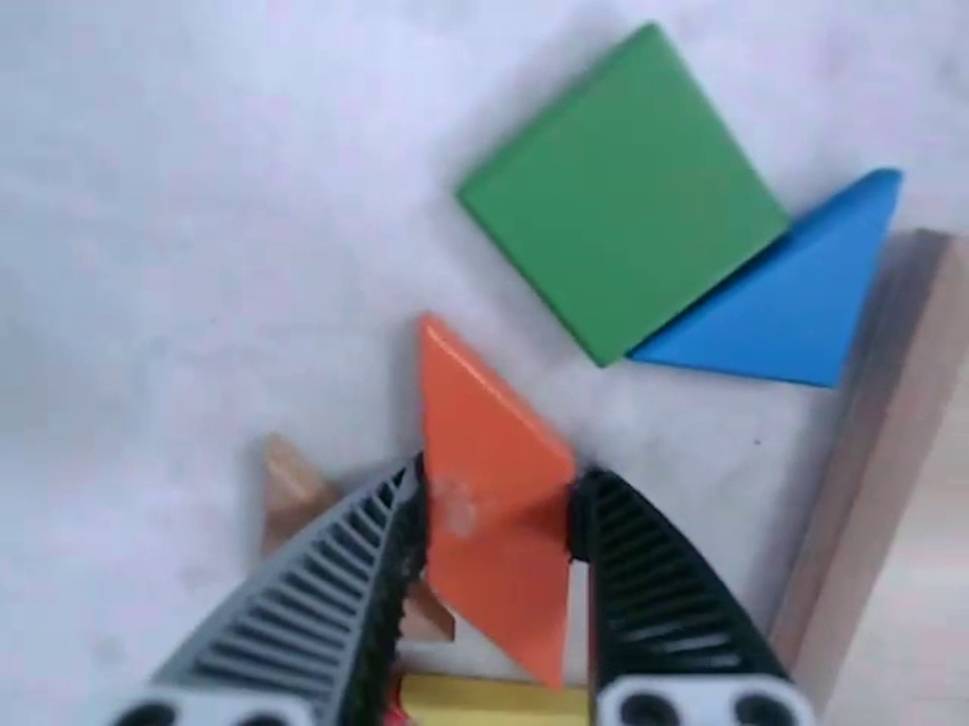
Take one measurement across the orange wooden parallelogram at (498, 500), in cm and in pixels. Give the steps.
Actual size ≈ 2.3 cm
Edge pixels: (430, 504), (566, 498)
Apparent size = √((566 − 430)² + (504 − 498)²) = 136 px
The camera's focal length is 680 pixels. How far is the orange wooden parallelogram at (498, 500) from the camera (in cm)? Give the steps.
Distance from the camera = focal length × actual size ÷ apparent size = 680 × 2.3 ÷ 136 = 11.5 cm
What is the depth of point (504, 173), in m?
0.10
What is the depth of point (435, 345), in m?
0.11
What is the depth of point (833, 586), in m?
0.13
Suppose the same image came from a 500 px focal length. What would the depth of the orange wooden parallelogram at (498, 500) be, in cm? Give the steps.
Distance from the camera = focal length × actual size ÷ apparent size = 500 × 2.3 ÷ 136 = 8.5 cm
